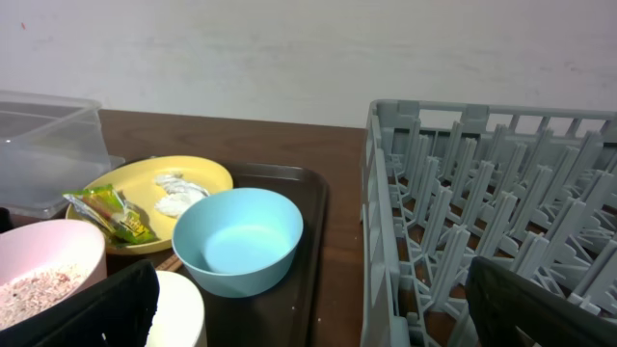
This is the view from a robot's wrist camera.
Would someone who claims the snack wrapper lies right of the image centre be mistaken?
yes

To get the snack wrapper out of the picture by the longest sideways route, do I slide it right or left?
right

